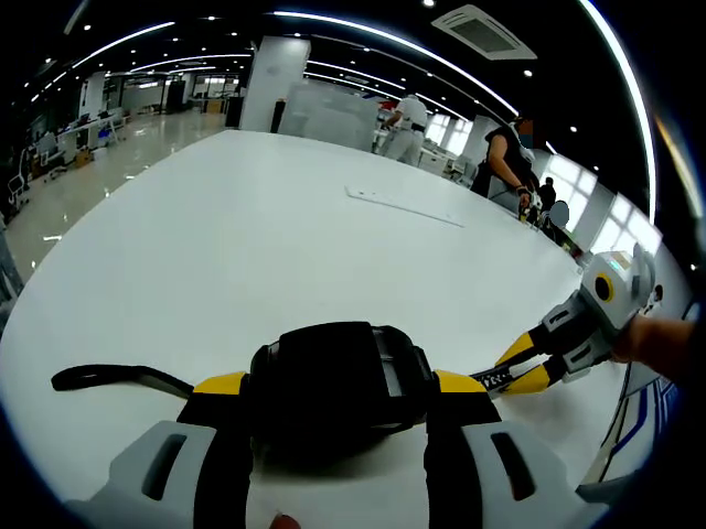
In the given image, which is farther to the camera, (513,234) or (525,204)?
(525,204)

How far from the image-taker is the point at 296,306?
0.195 meters

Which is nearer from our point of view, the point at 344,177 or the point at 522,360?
the point at 522,360

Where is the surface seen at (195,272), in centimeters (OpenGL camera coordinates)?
(-14.2, -0.4, -18.6)

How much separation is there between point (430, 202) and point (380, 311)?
475mm

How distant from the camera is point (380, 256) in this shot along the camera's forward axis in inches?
11.67

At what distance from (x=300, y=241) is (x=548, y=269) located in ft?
2.570

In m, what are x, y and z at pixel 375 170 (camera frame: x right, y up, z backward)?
(0.088, 0.312, -0.696)

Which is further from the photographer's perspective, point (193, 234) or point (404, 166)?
point (404, 166)

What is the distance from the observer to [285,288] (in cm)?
20.7

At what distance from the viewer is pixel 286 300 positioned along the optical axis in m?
0.197

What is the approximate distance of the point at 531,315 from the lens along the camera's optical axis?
0.983ft

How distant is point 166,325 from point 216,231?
0.446 feet

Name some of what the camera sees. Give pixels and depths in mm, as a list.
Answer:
- case (337, 380): 72 mm

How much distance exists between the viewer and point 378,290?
243mm

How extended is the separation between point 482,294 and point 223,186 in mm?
441

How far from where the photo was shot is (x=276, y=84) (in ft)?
10.196

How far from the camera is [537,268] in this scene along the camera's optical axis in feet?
1.677
